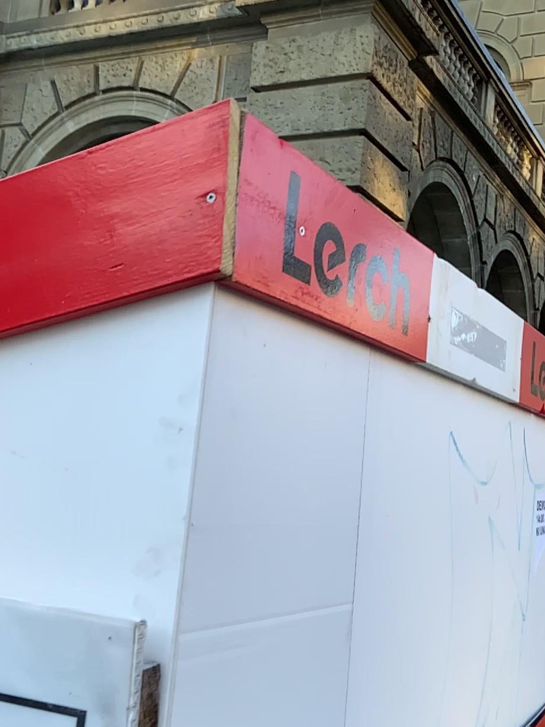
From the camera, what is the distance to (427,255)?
125 cm

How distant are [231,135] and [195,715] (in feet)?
1.59

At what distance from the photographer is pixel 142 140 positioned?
2.76 ft

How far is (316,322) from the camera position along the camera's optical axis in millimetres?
967

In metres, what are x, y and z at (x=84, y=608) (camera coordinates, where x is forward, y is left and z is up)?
(0.76, 0.15, -0.19)

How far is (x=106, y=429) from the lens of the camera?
822mm

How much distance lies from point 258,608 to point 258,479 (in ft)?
0.39

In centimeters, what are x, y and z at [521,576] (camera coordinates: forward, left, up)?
(176, -46, -39)

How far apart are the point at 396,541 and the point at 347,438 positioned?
207 millimetres

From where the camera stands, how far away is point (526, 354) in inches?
68.4

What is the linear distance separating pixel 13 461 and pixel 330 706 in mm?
441

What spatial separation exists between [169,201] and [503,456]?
1029 millimetres

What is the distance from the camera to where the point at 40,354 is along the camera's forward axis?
86 centimetres

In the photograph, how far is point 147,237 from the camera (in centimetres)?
80

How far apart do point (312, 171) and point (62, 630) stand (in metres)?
0.47

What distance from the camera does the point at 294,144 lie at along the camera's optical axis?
5.17 ft

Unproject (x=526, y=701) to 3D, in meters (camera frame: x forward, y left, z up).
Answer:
(1.83, -0.48, -0.64)

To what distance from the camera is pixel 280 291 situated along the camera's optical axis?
2.87 feet
